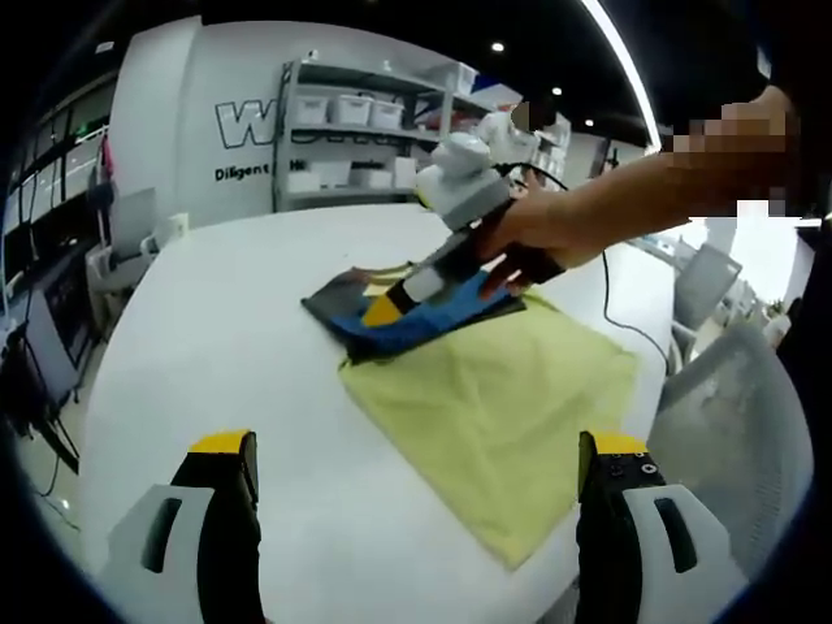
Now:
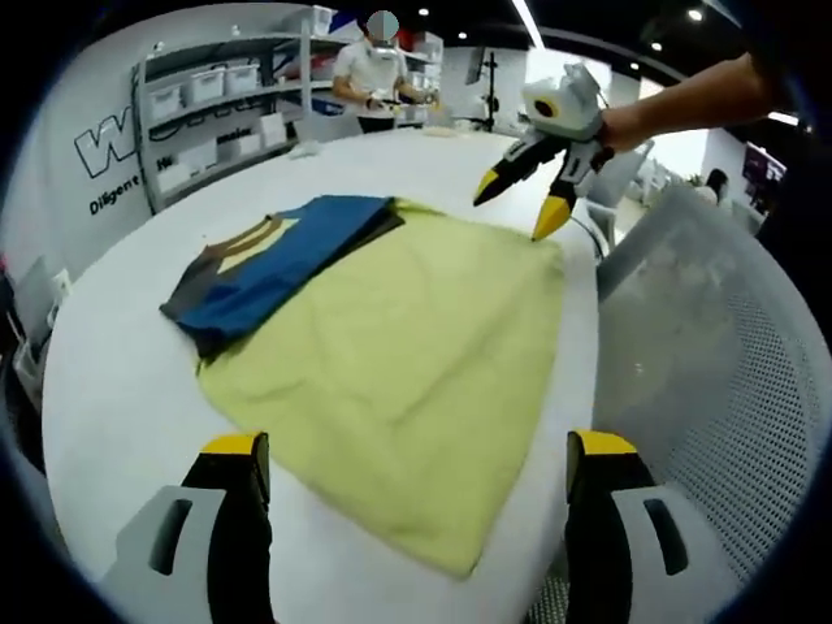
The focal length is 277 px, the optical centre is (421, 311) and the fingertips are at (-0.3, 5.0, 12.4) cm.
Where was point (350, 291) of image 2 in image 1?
[482, 351]
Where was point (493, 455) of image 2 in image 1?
[559, 490]
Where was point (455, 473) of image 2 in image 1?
[532, 495]
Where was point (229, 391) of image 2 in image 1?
[370, 393]
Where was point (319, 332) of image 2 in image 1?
[454, 372]
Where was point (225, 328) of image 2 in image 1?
[379, 343]
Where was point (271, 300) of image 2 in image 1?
[419, 336]
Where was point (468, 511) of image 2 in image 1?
[533, 524]
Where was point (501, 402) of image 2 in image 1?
[571, 457]
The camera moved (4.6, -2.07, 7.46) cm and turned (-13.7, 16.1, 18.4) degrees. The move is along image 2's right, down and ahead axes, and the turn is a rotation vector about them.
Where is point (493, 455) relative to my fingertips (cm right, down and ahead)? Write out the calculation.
Same point in image 1: (559, 490)
Lens distortion: too large to triangulate
Depth by eye ≈ 14.3 cm
Right of the camera ≈ 4.2 cm
Down from the camera ≈ 8.5 cm
From the fingertips = (right, down, depth) - fingertips = (4.2, 8.5, 14.3) - (-0.3, 5.0, 12.4) = (4.5, 3.5, 1.9) cm
Between the fingers? no
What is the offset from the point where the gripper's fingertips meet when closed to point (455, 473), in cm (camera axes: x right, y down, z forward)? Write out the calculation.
Same point in image 1: (532, 495)
Lens distortion: too large to triangulate
Depth by eye ≈ 13.5 cm
Right of the camera ≈ 1.9 cm
Down from the camera ≈ 9.1 cm
From the fingertips = (right, down, depth) - fingertips = (1.9, 9.1, 13.5) - (-0.3, 5.0, 12.4) = (2.2, 4.1, 1.1) cm
Between the fingers? no
